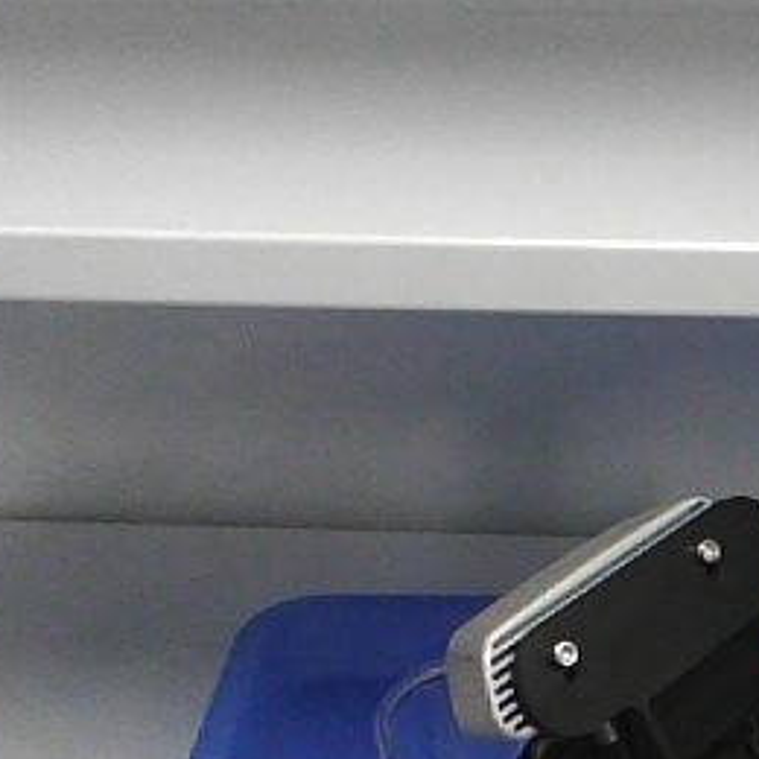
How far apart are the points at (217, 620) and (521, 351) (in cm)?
21.3
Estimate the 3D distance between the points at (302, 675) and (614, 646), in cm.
38.8
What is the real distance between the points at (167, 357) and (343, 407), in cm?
9.8
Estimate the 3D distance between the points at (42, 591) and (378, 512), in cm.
18.4
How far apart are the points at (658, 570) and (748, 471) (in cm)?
49.5
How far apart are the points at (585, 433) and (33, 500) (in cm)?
32.0
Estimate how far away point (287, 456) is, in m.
0.807
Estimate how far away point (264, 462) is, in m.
0.808
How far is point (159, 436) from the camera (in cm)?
80.2
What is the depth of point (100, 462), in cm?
81.3
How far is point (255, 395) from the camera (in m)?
0.788
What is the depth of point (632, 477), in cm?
80.2
